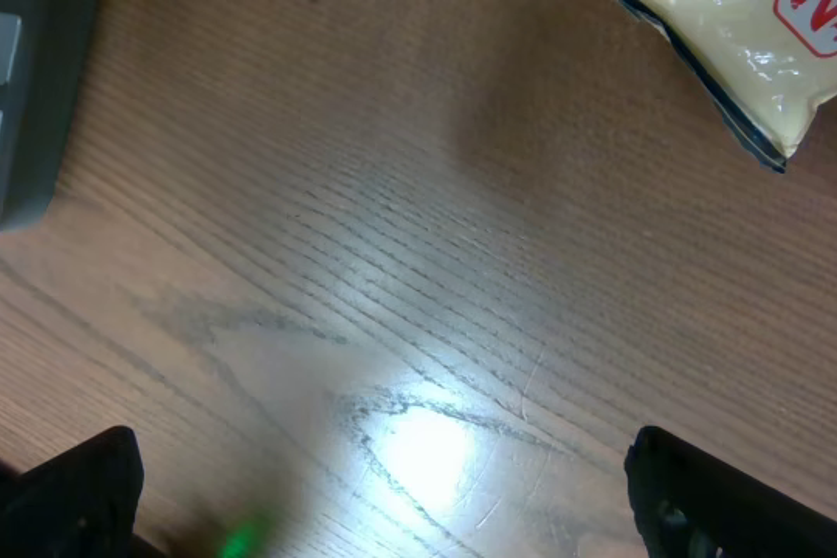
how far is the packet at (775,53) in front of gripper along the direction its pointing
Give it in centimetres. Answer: 7.4
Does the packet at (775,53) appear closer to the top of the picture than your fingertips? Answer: yes
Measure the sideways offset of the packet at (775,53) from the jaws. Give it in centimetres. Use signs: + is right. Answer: 10.5
